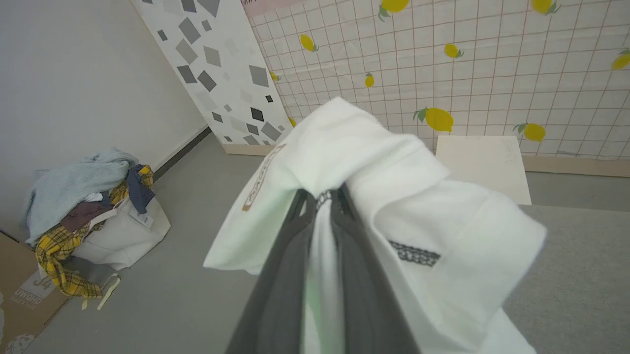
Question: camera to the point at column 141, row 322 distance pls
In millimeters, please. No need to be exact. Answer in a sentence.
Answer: It's 781 millimeters away.

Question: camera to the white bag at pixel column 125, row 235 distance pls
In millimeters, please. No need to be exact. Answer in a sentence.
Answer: It's 913 millimeters away.

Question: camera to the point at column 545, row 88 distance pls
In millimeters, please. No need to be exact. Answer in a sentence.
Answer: It's 598 millimeters away.

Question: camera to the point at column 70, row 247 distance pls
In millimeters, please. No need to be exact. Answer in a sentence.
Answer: It's 771 millimeters away.

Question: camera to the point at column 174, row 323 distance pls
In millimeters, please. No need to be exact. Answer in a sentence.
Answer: It's 750 millimeters away.

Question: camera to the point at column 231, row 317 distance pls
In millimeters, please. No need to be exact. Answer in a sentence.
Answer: It's 719 millimeters away.

